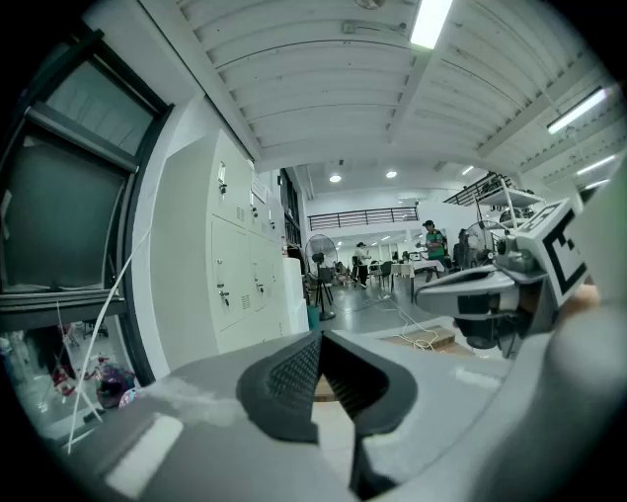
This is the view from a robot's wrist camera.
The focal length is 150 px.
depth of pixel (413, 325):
160 centimeters.
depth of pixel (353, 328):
192 centimeters.
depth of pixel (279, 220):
142 centimeters.
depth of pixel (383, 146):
170 centimeters.
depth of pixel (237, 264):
66 centimeters.
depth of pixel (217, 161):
55 centimeters.
